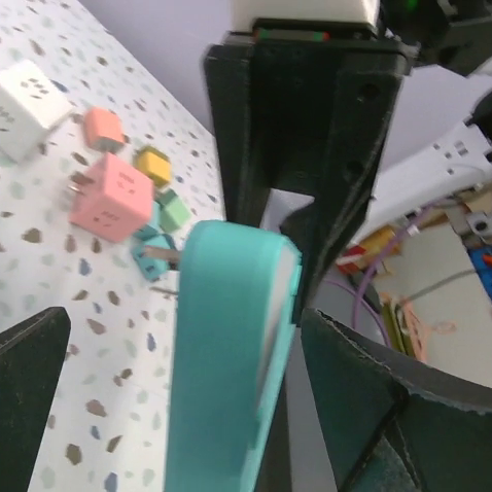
With the camera looking straight north, which compass direction, west or east, leads from the pink cube near (112, 206) toward the white socket cube near (21, 106)?
west
Suppose the photo fades out column by column, beginning on the left. Is the white socket cube near (21, 106) gone before the middle of the picture?
yes
If you swept your eyes down from the top edge of the picture, which of the white socket cube near (21, 106) or the pink cube near (112, 206) would you come to first?
the white socket cube
After turning this image 90 degrees to the right, is the pink cube near (112, 206) in the top or bottom half?
top
